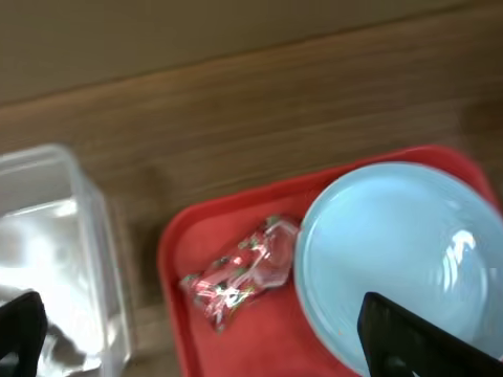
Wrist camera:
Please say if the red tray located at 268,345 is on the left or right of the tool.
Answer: Pretty sure it's right.
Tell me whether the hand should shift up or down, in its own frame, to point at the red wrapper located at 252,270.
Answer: It's down.
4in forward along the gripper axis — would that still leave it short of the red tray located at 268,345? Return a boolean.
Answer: True
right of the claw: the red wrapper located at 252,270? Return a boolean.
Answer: True
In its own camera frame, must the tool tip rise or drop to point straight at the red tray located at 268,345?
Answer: The gripper should go down.
